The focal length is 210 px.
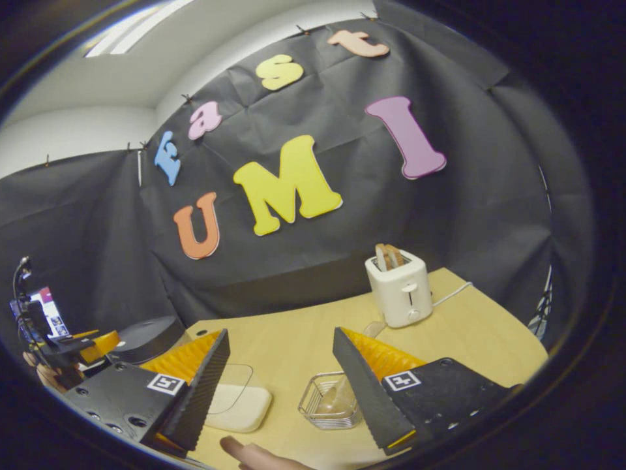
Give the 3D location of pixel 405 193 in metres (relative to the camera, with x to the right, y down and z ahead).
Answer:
(0.280, -0.143, 0.596)

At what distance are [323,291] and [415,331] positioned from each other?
1.307 feet

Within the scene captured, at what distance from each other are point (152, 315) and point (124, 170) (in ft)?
3.80

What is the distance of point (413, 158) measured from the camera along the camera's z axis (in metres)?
0.56

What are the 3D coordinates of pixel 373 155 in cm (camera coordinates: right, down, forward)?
(19.2, -27.4, 60.3)

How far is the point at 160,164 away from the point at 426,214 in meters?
1.39

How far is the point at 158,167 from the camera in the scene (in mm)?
1011

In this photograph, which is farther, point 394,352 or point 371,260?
point 371,260

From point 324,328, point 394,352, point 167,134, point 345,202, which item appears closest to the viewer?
point 394,352

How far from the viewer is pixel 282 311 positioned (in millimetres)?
804

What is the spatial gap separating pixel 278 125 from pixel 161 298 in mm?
1243

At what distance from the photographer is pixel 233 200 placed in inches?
32.30

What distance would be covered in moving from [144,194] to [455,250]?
5.429 ft

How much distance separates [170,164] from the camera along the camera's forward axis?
3.200 feet

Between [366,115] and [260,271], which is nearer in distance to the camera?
[366,115]

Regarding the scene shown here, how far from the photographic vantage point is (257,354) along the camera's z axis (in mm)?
499

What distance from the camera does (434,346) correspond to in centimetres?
31.4

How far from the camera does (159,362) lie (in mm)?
69

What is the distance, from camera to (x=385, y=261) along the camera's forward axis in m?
0.50

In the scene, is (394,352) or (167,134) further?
(167,134)

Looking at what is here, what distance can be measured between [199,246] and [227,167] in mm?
432

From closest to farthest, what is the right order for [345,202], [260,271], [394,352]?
1. [394,352]
2. [345,202]
3. [260,271]

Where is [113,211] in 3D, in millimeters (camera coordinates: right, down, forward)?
(-1218, -210, 905)
